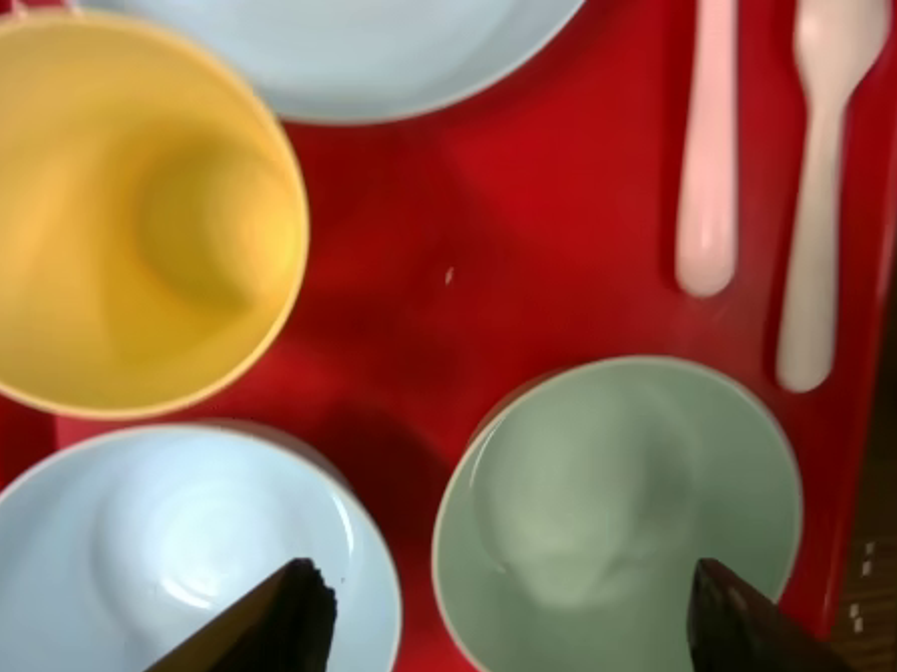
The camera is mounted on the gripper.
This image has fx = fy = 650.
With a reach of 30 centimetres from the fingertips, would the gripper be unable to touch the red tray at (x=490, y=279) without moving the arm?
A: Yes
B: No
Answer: B
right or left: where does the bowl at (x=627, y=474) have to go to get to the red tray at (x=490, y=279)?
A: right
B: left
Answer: B
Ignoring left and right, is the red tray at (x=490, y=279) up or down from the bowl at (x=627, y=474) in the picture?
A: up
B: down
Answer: A
